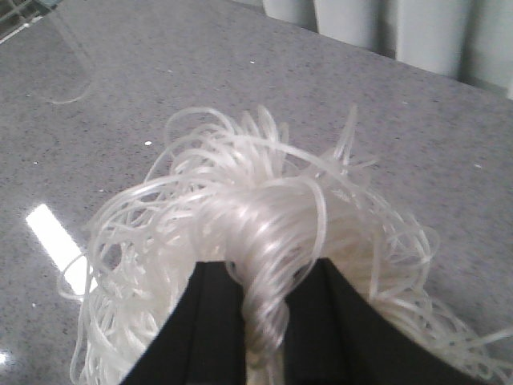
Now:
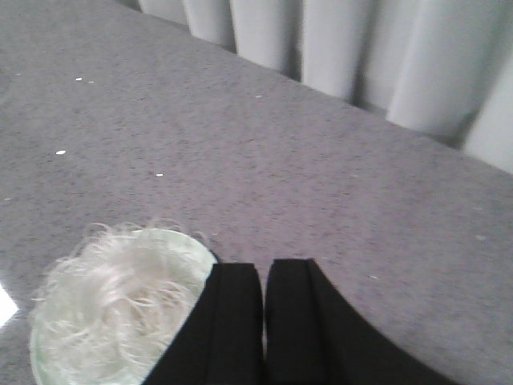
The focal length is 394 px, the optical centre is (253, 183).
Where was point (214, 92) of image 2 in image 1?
[298, 75]
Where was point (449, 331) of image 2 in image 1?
out of view
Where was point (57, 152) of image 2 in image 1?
[144, 143]
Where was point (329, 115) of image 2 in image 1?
[433, 94]
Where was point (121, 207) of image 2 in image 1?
hidden
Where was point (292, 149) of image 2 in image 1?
[393, 134]
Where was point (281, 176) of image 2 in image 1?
[383, 165]
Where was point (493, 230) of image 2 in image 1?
out of view
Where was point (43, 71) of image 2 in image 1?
[122, 62]
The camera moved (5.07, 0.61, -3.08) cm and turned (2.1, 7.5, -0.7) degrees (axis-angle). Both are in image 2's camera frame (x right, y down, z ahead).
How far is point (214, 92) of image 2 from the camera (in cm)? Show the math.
Same point in image 1: (298, 75)
Lens distortion: small
With the camera's turn undone = (298, 75) rotated by (-2.1, -7.5, 0.7) degrees = (247, 91)
Parallax in x = 247 − 214 = 33 px
Pixels from centre = 247 − 253 = -6 px
Depth = (focal length × move right − pixels from centre × move ahead) / parallax = (394 × 5.07 − (-6) × (-3.08)) / 33 = (1997.58 − 18.48) / 33 = 1979.1 / 33 = 60.0 cm
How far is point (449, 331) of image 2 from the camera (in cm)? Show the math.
Same point in image 1: out of view, so can't triangulate
Depth ≈ 36.0 cm
